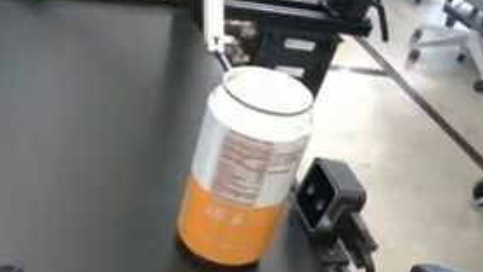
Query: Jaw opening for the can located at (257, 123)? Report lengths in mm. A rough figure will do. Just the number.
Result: 62
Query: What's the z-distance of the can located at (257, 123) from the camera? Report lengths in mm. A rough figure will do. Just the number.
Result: 316
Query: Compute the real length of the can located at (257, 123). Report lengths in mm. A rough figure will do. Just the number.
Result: 127
